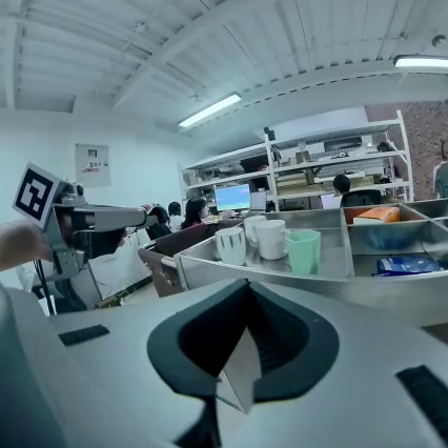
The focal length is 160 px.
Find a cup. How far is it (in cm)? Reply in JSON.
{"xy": [301, 250], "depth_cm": 27.4}
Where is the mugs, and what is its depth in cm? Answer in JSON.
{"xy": [269, 237], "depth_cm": 40.5}
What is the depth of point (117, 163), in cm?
189.1
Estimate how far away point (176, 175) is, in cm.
311.9
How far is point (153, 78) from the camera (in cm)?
163.7
